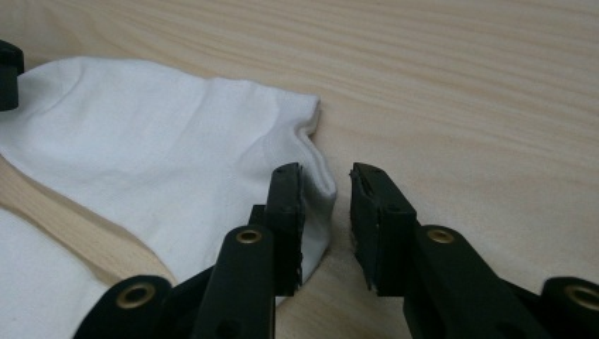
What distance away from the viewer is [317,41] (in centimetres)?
15.8

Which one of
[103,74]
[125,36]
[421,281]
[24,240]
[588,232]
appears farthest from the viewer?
[125,36]

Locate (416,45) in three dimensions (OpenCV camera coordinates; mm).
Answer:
(56, -59, 147)

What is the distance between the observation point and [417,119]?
0.422ft

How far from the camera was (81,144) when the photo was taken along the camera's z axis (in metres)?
0.140

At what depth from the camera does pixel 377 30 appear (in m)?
0.156

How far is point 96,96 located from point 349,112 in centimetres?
12.5

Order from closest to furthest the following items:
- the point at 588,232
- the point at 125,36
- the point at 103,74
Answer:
the point at 588,232
the point at 103,74
the point at 125,36

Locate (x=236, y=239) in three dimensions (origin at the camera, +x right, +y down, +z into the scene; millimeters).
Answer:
(-14, 15, 67)

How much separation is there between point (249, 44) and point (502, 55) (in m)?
0.123

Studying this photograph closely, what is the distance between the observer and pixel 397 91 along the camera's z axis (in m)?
0.137

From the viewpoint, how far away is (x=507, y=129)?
0.396 feet

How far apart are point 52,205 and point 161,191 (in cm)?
6.6

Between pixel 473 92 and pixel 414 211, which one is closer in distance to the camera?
pixel 414 211

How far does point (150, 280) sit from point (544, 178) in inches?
5.09

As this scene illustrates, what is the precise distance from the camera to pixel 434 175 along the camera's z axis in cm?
11.6

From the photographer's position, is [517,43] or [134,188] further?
[517,43]

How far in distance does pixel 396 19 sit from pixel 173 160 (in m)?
0.129

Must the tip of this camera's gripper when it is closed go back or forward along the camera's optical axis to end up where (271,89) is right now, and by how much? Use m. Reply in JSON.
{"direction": "forward", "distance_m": 0.019}

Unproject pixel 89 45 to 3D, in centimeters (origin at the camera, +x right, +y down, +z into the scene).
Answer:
(-12.8, -7.5, 18.6)

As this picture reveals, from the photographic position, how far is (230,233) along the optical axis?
6.8cm

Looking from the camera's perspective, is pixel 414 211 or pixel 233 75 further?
pixel 233 75

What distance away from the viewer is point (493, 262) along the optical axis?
0.328 feet

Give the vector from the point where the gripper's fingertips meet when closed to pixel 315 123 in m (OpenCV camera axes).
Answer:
(-0.002, -0.026, 0.016)

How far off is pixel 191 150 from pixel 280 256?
70 millimetres

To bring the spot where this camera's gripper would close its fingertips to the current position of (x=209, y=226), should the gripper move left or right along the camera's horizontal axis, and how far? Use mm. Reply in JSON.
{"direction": "left", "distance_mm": 38}

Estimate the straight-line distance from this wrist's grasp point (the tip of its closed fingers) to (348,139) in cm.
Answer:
2.8
